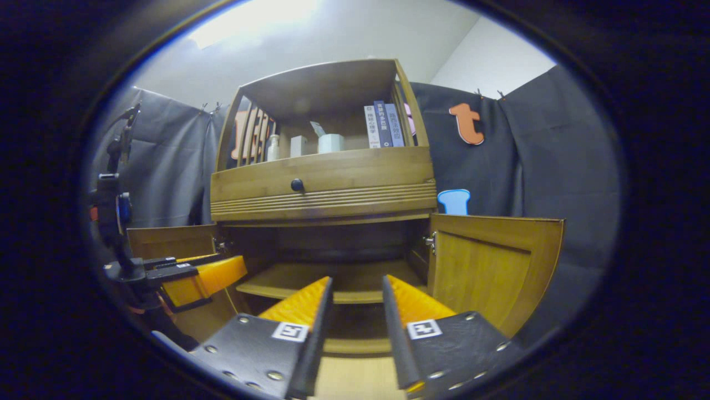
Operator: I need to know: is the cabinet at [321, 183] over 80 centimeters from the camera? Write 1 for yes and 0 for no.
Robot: 0
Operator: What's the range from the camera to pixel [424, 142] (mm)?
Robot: 360 millimeters
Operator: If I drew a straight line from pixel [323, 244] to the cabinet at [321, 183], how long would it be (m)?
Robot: 0.450 meters
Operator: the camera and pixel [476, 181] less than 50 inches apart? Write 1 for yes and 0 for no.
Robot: 1
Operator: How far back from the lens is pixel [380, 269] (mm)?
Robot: 568 millimeters
